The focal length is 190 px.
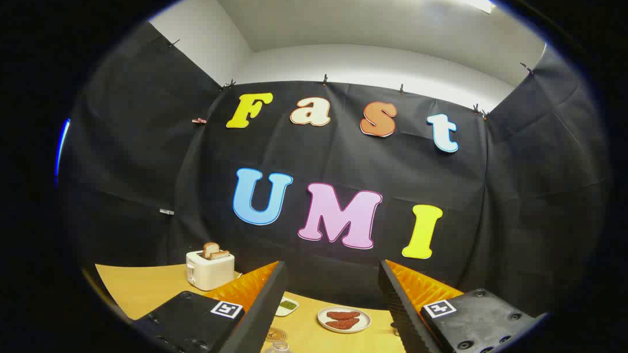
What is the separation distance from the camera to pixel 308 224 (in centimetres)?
82.9

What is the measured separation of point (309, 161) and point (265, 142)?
0.973 ft

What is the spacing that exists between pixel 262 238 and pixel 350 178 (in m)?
0.535

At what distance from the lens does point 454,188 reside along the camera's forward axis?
2.496 feet

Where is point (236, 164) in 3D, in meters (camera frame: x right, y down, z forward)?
(-0.439, -0.080, 1.010)

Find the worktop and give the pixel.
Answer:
[134, 288]

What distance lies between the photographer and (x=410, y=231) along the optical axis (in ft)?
2.436

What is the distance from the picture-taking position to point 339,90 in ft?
3.511

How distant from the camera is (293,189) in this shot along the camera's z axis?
0.898m

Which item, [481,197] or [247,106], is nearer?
[481,197]

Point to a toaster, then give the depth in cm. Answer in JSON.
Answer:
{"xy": [210, 269], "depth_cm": 56.6}

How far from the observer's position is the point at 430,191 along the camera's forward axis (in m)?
0.782

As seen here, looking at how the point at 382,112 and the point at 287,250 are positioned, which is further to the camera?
the point at 382,112

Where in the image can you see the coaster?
(276, 334)

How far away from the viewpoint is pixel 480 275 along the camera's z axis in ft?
1.760

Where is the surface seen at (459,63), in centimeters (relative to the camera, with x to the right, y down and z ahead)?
(138.3, -136.5, 111.7)

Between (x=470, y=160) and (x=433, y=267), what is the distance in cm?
69.1

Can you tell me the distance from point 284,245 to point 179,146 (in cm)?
101.5

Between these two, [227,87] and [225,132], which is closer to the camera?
[225,132]

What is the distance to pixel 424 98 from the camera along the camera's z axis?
3.159ft
